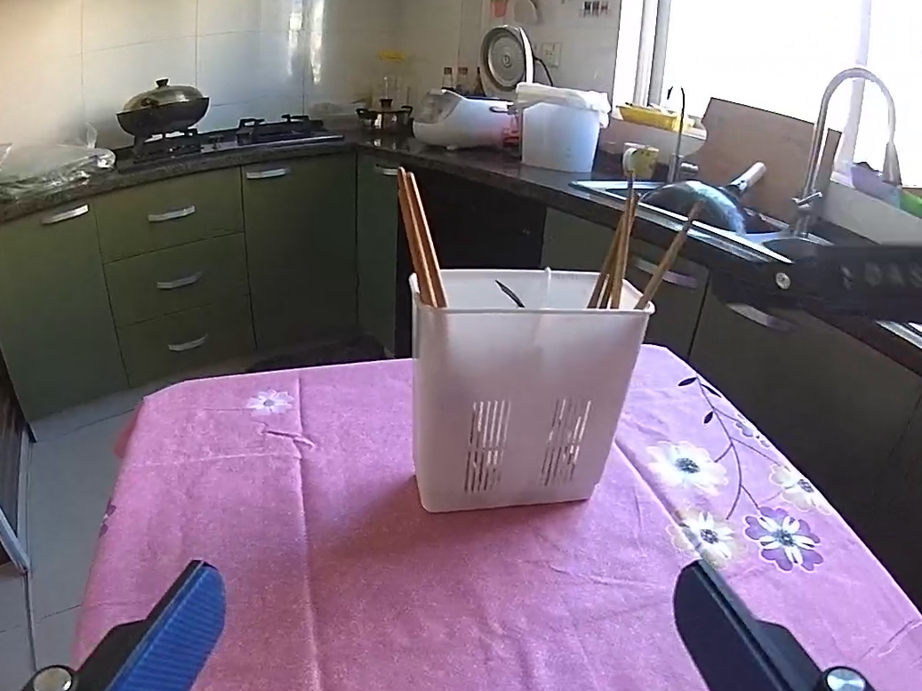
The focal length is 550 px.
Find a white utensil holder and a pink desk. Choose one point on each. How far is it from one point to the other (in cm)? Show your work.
White utensil holder: at (526, 402), depth ≈ 33.7 cm
Pink desk: at (455, 678), depth ≈ 27.9 cm
Offset across the image ≈ 16.0 cm
Depth offset = 33.7 − 27.9 = 5.8 cm
Distance = √(offset across the image² + depth offset²) = √(16.0² + 5.8²) = 17.0 cm
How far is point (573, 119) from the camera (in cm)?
118.8
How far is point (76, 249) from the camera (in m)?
1.283
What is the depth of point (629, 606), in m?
0.323
